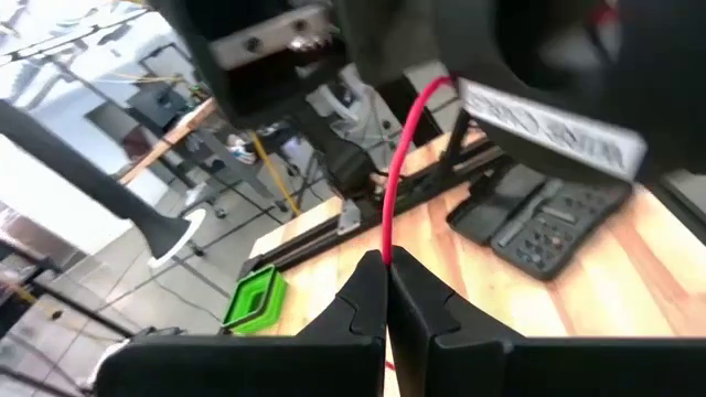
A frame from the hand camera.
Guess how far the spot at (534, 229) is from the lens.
It's 43.9 centimetres away.

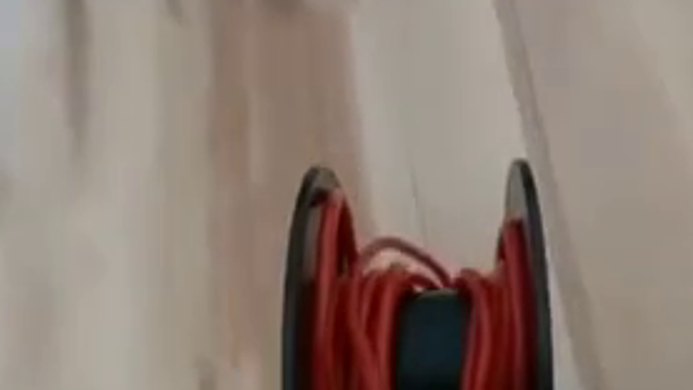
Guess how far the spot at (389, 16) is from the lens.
It's 29.7 centimetres away.

